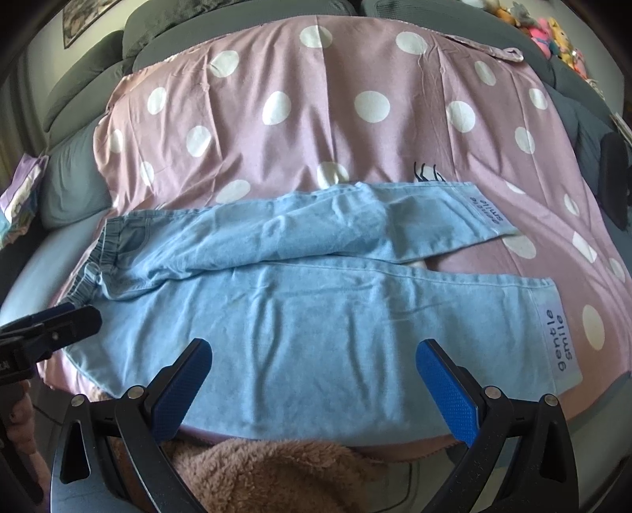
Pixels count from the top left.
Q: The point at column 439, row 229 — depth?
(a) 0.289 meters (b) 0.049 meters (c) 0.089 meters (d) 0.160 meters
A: (a)
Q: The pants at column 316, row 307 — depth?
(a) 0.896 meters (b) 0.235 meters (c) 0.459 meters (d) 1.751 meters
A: (b)
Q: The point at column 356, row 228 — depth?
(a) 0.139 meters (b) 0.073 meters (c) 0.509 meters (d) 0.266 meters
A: (d)
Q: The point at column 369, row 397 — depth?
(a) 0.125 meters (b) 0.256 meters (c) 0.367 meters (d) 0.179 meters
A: (d)
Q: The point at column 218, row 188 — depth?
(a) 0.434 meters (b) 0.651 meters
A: (a)
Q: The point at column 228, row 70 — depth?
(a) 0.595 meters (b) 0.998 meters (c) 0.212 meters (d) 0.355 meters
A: (d)
